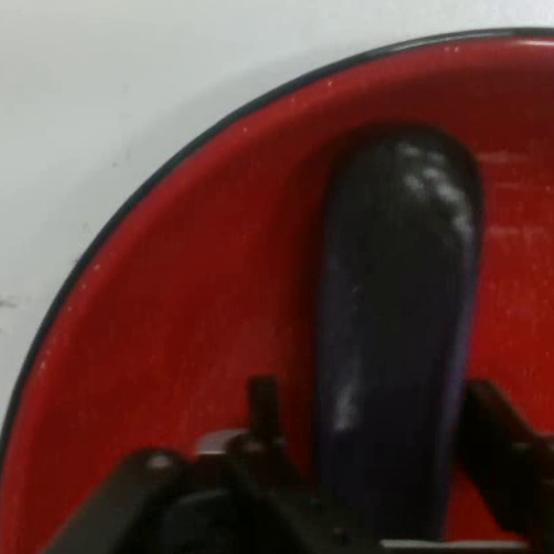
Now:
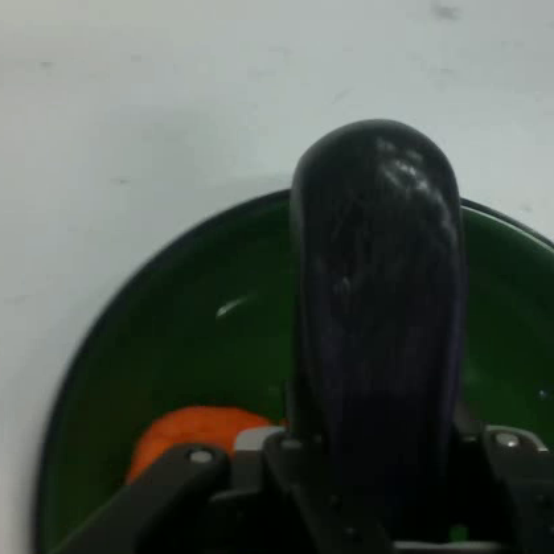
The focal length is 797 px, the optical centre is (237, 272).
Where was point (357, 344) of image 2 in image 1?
moved
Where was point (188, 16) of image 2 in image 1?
out of view
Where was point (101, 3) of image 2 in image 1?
out of view
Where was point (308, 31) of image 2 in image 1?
out of view
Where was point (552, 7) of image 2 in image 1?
out of view
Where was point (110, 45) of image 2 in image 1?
out of view
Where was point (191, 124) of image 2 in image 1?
out of view
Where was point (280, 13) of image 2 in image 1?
out of view
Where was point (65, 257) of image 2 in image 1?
out of view
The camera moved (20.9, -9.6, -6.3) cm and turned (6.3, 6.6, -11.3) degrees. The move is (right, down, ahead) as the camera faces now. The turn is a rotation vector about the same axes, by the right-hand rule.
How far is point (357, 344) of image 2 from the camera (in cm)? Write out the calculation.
Same point in image 1: it moved, so can't triangulate
Estimated depth ≈ 14.8 cm
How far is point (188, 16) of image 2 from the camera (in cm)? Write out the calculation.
Same point in image 1: out of view, so can't triangulate
Estimated depth ≈ 35.0 cm
